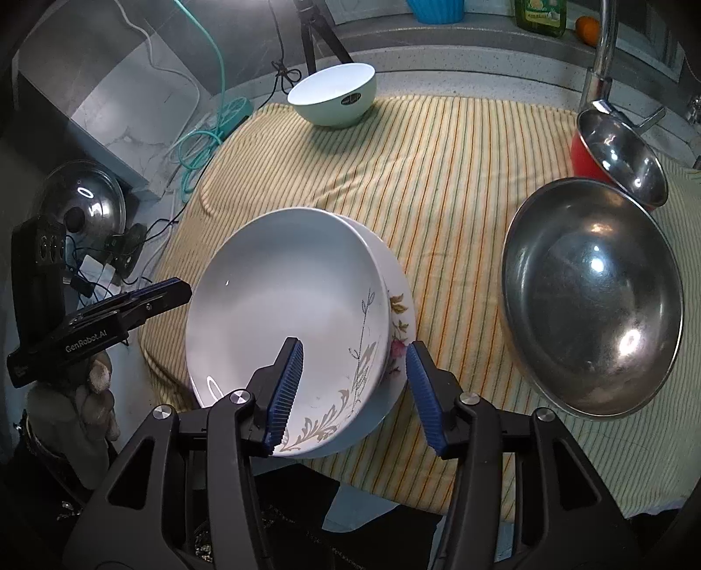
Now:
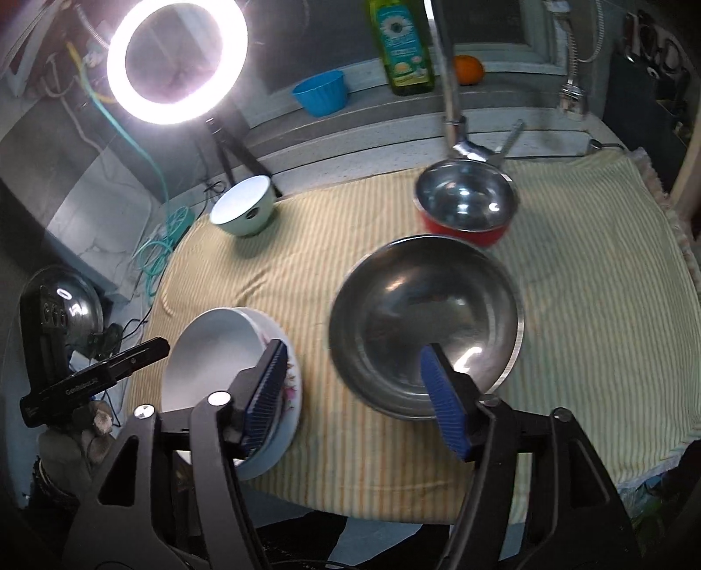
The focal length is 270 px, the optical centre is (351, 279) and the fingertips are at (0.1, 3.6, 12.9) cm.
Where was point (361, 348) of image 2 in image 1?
[521, 298]
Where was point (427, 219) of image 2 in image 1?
[594, 166]
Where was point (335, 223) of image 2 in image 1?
[458, 135]
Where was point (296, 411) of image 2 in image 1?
[403, 374]
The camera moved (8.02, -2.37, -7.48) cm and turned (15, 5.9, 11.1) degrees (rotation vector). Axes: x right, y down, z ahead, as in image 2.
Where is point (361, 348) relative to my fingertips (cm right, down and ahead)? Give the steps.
Same point in image 1: (521, 298)
Lens distortion: too large to triangulate
Estimated depth ≈ 21.2 cm
Right of the camera ≈ 0.8 cm
Down from the camera ≈ 5.6 cm
From the fingertips = (right, down, depth) − fingertips = (0.8, 5.6, 21.2) − (0.1, 3.6, 12.9) = (0.7, 2.0, 8.3) cm
Would the fingertips close on that exact spot? no
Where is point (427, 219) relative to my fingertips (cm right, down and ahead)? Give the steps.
Same point in image 1: (594, 166)
Lens distortion: too large to triangulate
Estimated depth ≈ 24.3 cm
Right of the camera ≈ 7.2 cm
Down from the camera ≈ -5.6 cm
From the fingertips = (right, down, depth) − fingertips = (7.2, -5.6, 24.3) − (0.1, 3.6, 12.9) = (7.1, -9.2, 11.4) cm
Would the fingertips close on that exact spot? no
